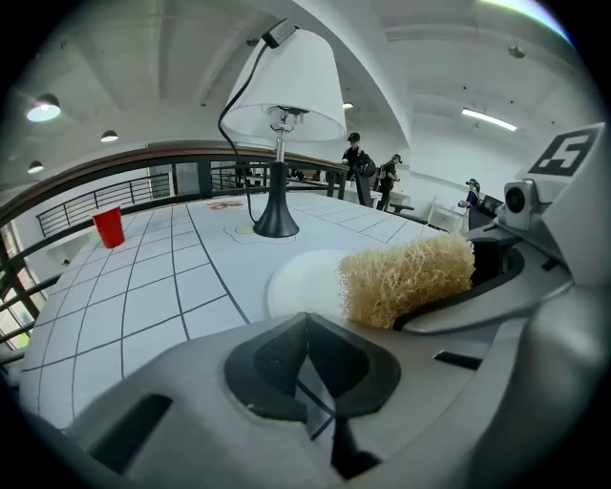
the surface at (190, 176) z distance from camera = 4.645 meters
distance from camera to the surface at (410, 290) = 0.062 meters
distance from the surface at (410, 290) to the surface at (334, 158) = 5.615 meters
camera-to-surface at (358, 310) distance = 0.072 meters
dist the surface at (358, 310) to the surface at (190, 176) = 7.103 meters
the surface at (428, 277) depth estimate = 0.059 meters
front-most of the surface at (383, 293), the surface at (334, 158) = the surface at (383, 293)
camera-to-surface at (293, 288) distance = 0.158 meters
